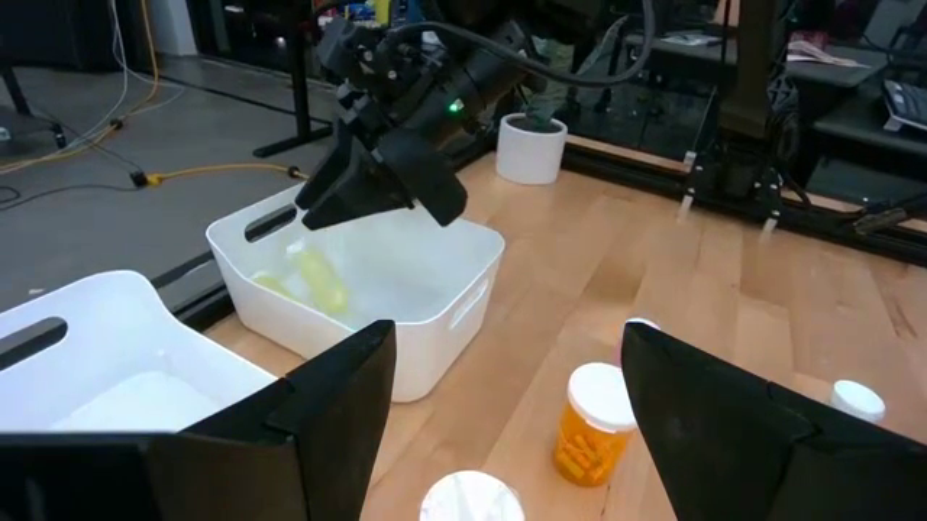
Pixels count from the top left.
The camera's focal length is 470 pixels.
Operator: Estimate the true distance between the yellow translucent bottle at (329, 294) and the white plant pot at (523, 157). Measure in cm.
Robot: Best guess: 35.0 centimetres.
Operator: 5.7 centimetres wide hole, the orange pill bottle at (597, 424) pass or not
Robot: Yes
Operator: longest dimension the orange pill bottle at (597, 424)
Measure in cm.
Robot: 7.5 centimetres or so.
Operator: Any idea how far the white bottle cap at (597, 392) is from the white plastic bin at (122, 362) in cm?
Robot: Looks like 30.2 centimetres.
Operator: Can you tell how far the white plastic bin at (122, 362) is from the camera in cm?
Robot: Estimated at 30.5 centimetres.
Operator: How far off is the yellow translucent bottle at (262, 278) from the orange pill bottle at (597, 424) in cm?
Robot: Roughly 28.3 centimetres.
